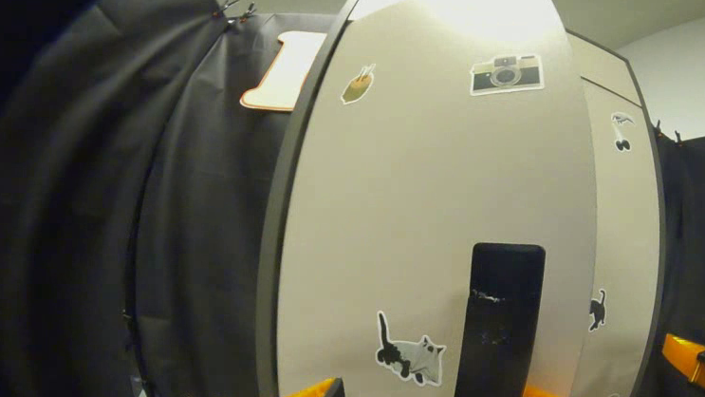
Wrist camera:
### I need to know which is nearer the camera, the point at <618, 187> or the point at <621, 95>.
The closer one is the point at <618, 187>.

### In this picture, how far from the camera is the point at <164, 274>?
I'd estimate 537mm.

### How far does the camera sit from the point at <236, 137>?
Roughly 642mm.

